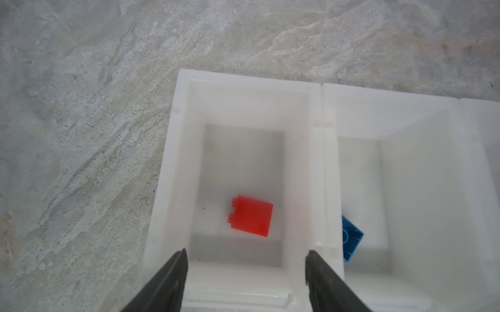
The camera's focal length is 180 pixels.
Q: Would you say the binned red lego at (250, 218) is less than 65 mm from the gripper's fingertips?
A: nope
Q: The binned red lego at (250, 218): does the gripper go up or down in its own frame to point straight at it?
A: down
